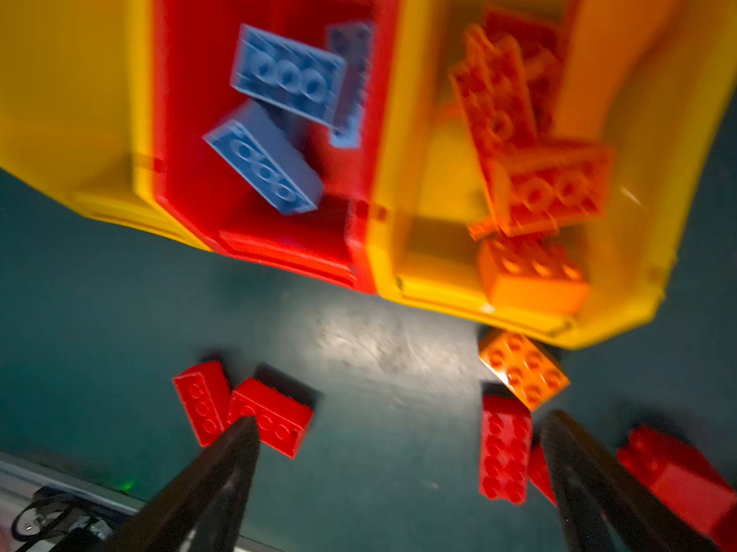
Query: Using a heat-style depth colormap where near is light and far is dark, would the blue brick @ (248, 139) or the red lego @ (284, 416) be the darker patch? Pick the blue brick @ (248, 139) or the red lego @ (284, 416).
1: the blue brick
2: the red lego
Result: 2
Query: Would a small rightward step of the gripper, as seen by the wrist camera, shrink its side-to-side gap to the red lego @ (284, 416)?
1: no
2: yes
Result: 1
